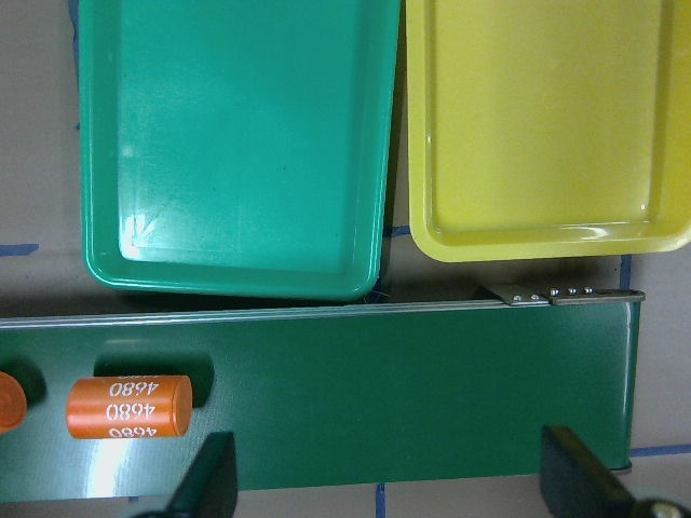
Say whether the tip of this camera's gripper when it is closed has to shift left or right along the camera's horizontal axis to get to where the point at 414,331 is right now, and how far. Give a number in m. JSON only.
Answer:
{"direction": "right", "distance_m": 0.041}

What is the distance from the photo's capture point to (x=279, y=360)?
401 millimetres

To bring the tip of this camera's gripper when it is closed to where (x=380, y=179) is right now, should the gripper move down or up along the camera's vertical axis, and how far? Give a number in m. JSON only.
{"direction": "up", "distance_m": 0.124}

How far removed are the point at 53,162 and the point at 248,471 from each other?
311mm

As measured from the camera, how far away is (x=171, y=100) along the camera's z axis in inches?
16.72

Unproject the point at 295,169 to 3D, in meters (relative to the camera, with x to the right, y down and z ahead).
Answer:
(-0.046, -0.078, 0.440)

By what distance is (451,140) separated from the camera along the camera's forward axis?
0.440m

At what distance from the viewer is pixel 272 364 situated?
0.401m

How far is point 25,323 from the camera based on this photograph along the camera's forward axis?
1.286 ft

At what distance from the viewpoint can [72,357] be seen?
0.396 metres

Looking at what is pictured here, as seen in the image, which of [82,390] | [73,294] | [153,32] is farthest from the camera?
[73,294]

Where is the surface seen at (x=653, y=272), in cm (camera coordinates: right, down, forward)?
(29.0, 1.3, 47.5)

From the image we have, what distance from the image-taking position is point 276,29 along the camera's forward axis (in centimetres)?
41.8

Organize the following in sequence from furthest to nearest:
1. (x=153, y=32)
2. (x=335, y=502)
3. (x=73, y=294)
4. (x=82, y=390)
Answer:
(x=335, y=502) → (x=73, y=294) → (x=153, y=32) → (x=82, y=390)

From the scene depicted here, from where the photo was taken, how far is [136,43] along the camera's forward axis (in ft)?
1.363

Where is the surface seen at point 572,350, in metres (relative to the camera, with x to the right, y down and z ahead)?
(0.183, 0.074, 0.407)

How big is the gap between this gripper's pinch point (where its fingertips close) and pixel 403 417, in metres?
0.264

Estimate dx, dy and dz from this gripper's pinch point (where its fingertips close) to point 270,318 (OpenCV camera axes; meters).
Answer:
(-0.073, -0.011, 0.235)

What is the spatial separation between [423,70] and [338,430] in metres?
0.299

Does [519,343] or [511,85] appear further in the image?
[511,85]

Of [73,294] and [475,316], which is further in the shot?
[73,294]

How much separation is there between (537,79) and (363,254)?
0.700 ft

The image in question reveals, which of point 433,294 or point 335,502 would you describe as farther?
point 335,502

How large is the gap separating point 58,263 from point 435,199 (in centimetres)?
34.1

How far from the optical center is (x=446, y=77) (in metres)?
0.430

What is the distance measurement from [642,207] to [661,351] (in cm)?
14.6

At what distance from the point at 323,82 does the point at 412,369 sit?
0.825 feet
